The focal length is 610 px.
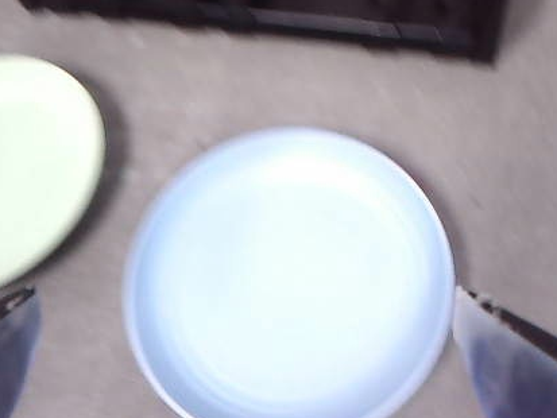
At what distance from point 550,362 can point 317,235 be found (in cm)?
32.0

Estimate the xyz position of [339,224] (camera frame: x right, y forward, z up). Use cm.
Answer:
(4.0, 40.3, -1.0)

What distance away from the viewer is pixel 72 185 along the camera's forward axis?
0.450 metres

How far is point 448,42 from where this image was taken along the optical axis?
426 mm

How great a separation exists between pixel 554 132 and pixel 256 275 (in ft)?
0.710

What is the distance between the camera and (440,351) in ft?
1.191

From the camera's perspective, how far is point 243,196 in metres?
0.422

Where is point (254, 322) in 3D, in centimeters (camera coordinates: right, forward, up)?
(-1.5, 38.6, -7.2)

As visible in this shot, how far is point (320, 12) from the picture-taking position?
0.464 metres

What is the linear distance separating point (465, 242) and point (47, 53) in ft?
1.211

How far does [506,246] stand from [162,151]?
9.66 inches

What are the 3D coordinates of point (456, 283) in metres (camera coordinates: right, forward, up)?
(0.108, 0.375, -0.045)

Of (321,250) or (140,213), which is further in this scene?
(140,213)

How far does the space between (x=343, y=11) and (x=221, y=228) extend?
19.2 cm

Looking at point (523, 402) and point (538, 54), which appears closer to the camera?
point (523, 402)

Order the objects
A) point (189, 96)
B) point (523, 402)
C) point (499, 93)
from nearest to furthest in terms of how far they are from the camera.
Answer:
point (523, 402) < point (499, 93) < point (189, 96)

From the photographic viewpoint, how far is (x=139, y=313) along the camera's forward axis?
40.0 centimetres

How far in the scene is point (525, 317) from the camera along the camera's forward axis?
362 mm

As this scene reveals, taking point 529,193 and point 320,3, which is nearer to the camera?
point 529,193

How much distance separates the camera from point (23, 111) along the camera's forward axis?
48.6 cm

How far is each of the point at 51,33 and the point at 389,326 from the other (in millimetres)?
374

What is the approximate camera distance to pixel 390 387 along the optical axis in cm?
35.4

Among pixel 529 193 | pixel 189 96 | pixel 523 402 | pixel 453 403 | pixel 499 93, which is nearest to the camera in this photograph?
pixel 523 402
